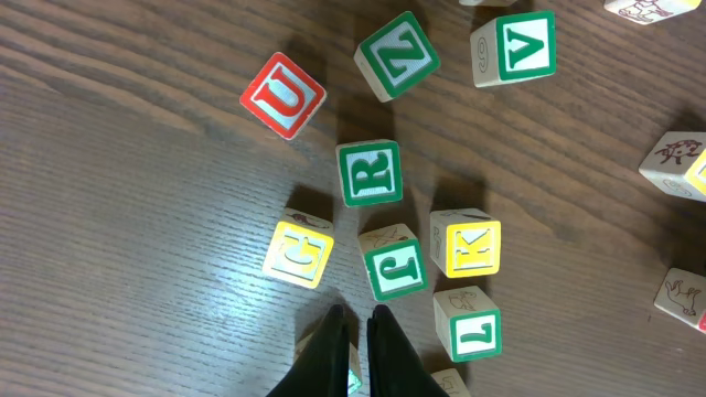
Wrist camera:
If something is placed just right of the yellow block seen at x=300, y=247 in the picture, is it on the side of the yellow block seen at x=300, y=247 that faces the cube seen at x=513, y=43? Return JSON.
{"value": "yes"}
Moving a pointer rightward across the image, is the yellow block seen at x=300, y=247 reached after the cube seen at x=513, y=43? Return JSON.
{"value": "no"}
